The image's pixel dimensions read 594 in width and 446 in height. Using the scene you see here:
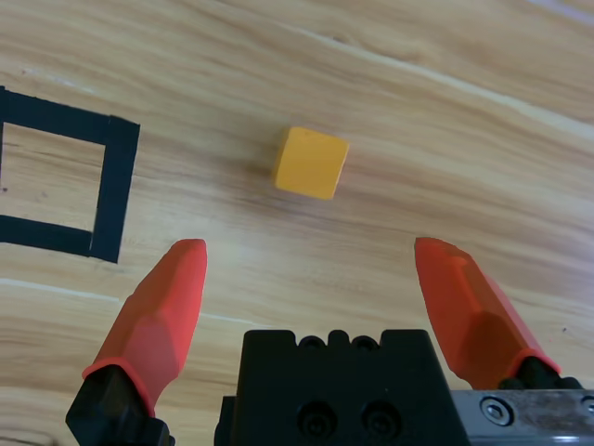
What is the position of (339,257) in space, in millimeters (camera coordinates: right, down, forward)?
(34, 21, 289)

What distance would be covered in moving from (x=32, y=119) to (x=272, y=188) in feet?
0.534

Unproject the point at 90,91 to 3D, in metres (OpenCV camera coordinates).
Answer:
(-0.134, -0.090, 0.233)

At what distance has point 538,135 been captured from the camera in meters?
0.282

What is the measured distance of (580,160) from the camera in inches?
11.51

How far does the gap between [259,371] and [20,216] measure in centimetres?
25.8

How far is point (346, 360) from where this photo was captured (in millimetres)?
74

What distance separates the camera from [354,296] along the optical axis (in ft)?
0.985

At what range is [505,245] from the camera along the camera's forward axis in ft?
1.004

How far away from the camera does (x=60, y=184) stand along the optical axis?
0.247m

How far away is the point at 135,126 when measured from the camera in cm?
24.3

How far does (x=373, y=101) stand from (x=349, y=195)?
0.069 meters

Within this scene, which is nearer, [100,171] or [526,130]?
[100,171]

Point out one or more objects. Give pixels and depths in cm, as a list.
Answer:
- yellow block (311, 163): 22.5 cm
- tape rectangle (114, 186): 25.2 cm

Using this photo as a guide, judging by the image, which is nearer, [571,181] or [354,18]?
[354,18]

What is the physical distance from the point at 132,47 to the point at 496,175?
27.9 cm

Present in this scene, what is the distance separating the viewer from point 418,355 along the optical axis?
0.248ft
